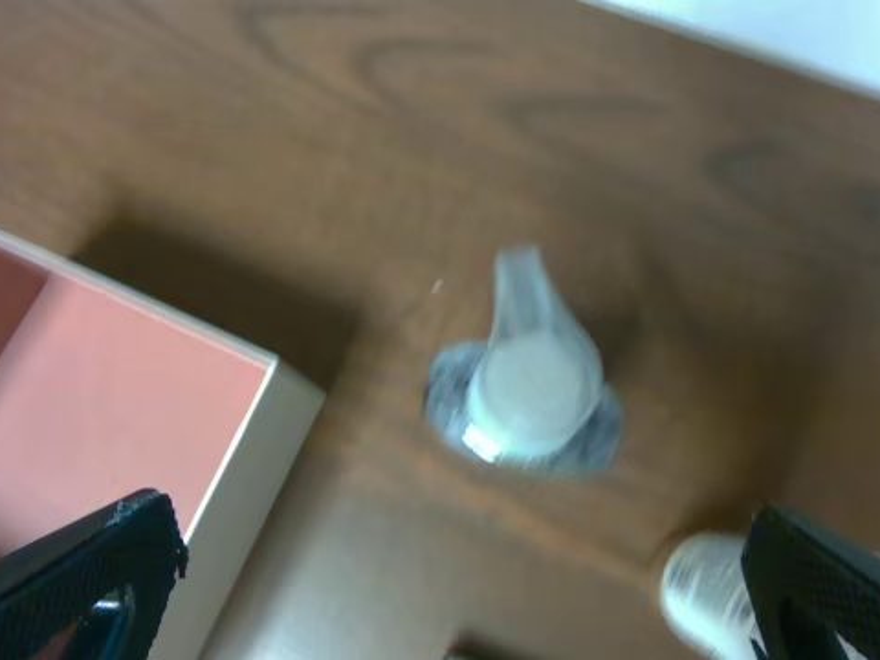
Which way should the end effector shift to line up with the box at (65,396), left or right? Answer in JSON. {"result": "left"}
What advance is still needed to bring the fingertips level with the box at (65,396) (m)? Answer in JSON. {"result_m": 0.220}
